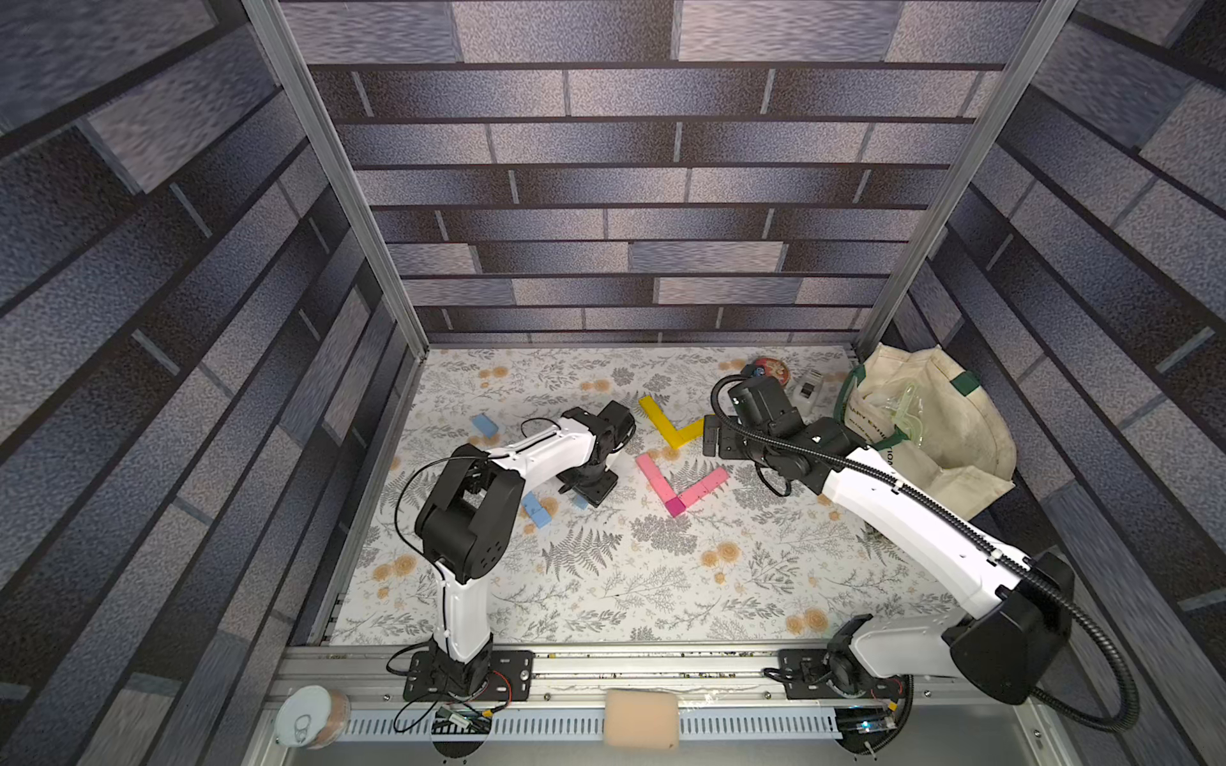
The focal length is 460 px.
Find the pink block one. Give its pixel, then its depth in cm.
(712, 480), 98.3 cm
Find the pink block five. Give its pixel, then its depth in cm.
(649, 468), 100.2 cm
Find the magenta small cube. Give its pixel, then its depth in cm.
(675, 505), 94.3 cm
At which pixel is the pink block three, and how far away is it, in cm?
(661, 484), 97.2 cm
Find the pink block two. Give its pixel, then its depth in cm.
(694, 493), 95.9 cm
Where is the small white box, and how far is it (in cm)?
(805, 391), 108.7 cm
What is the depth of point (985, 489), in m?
0.75
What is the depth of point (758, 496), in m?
0.96
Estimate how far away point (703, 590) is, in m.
0.85
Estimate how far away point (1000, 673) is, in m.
0.42
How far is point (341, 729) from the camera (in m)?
0.71
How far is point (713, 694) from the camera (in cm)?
73.9
